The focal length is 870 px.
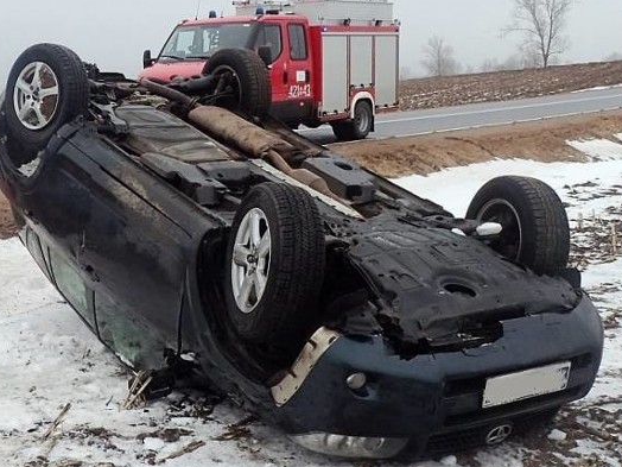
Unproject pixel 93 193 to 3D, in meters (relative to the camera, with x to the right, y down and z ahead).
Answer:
(-1.13, -0.21, 4.49)

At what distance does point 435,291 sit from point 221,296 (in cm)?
94

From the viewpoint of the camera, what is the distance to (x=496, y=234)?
4204 millimetres

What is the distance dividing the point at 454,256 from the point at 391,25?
1413 cm

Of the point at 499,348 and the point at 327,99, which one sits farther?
the point at 327,99

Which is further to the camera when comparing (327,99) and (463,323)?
(327,99)

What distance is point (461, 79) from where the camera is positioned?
4645 centimetres

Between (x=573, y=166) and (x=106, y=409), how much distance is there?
11541 mm

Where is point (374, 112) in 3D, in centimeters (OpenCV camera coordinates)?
(124, -236, 1697)

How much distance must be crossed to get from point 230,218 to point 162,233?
33 centimetres

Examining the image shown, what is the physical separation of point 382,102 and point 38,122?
1273cm

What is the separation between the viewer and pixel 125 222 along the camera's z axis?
425cm

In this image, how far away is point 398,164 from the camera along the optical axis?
1268 centimetres

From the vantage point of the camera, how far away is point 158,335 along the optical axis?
4.13m

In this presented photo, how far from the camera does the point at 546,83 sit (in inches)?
1544

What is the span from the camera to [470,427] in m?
3.43

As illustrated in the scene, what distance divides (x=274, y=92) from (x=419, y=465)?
35.7 feet

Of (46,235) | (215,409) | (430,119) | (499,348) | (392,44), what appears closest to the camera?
(499,348)

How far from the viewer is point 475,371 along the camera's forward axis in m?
3.33

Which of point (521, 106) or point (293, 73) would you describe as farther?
point (521, 106)

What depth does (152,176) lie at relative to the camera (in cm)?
437

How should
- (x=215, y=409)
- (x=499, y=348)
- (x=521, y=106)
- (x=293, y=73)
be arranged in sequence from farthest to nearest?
(x=521, y=106) > (x=293, y=73) > (x=215, y=409) > (x=499, y=348)

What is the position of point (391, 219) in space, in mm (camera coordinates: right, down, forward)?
(412, -73, 4481)
